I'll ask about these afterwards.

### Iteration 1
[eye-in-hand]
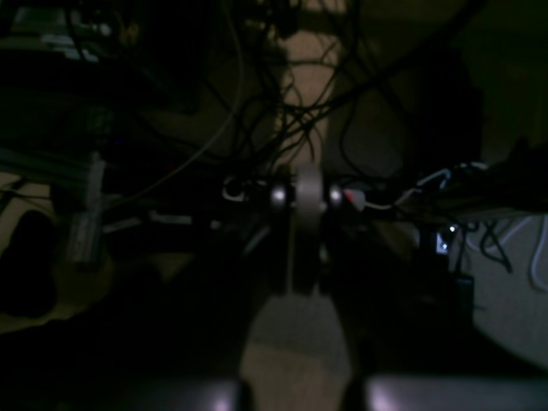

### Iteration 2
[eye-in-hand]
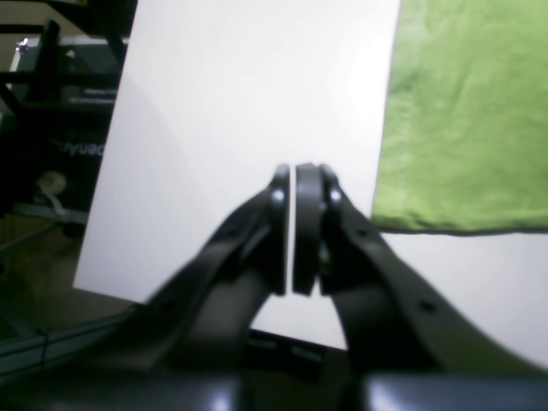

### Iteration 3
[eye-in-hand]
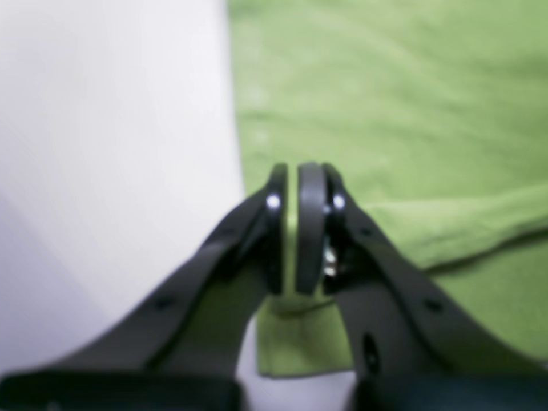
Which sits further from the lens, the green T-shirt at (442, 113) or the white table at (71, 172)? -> white table
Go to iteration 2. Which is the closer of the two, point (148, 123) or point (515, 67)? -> point (515, 67)
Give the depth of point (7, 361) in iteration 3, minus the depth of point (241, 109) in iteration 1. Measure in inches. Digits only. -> -11.7
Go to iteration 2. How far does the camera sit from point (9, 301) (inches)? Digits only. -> 56.0
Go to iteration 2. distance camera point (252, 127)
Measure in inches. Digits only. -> 10.4
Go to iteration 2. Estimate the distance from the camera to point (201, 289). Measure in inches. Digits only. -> 2.6
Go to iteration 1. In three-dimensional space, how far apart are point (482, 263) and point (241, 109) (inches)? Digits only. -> 18.6
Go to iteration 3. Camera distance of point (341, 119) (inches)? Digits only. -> 6.9
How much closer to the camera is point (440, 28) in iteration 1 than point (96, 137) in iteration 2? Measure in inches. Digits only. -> 17.2
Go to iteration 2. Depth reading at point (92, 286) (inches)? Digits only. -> 11.4
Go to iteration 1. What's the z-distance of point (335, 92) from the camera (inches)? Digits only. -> 19.9
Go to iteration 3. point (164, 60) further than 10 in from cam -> No
